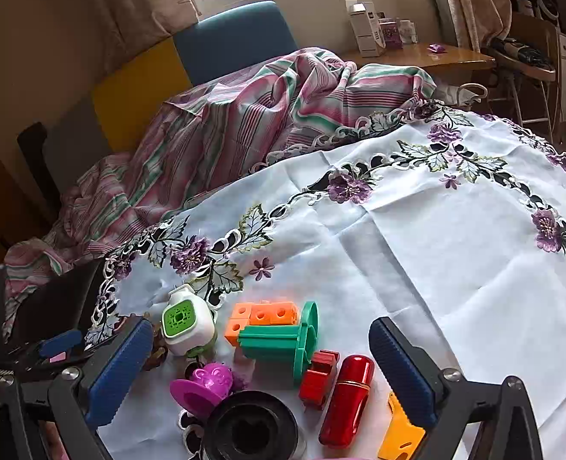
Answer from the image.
What's the camera's distance to the small red block at column 320, row 375 (millimeters)?
around 164 millimetres

Please tell me the depth of the red cylinder as seen from the camera. [millimeters]
around 151 millimetres

Please tell me the depth of pixel column 375, row 75 as seen from the camera. [millimeters]
around 425 millimetres

Which has more distance from the camera: the striped pink-green bedsheet at column 232, row 120 or pixel column 473, row 266?
the striped pink-green bedsheet at column 232, row 120

Give the depth of pixel column 307, row 98 relative to the camera. [millimeters]
around 439 millimetres

